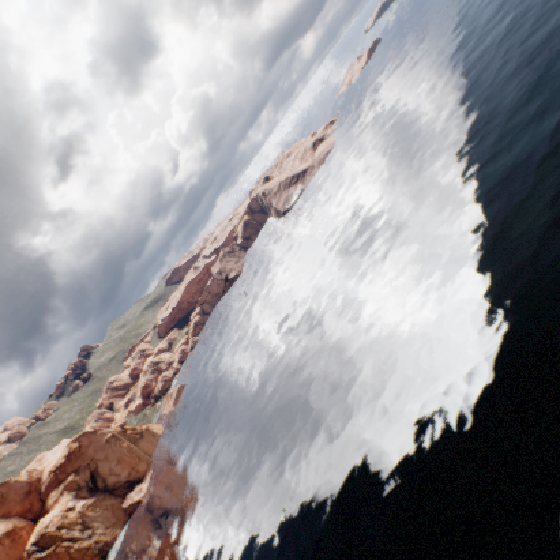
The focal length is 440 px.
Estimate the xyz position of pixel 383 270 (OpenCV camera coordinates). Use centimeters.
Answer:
(1491, -103, 6459)

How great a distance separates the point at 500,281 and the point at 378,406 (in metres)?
17.1

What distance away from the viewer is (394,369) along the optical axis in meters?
47.5

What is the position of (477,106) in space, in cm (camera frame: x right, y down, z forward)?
(3069, -2653, 7291)

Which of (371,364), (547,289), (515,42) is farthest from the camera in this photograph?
(515,42)

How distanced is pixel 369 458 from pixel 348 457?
135 inches

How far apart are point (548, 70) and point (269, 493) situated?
6499 cm

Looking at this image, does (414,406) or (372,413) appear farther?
(372,413)

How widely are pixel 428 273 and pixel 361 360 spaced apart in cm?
1324

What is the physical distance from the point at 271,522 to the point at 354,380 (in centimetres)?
1911

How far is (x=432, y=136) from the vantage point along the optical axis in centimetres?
8123

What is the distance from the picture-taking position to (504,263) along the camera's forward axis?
43.9 metres

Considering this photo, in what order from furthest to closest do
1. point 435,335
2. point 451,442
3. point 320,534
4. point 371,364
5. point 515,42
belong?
point 515,42 > point 371,364 > point 435,335 > point 320,534 > point 451,442

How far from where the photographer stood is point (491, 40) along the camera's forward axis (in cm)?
8653

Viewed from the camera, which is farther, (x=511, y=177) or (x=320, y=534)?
(x=511, y=177)

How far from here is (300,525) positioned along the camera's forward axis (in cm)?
4369

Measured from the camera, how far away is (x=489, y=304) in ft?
138

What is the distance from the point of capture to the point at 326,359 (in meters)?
62.1

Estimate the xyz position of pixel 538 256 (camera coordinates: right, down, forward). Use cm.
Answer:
(2303, -181, 4076)

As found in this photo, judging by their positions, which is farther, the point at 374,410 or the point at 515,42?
the point at 515,42

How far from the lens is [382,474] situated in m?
39.0

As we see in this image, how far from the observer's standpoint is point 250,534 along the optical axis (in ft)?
164

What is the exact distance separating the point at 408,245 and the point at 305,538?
40168 millimetres
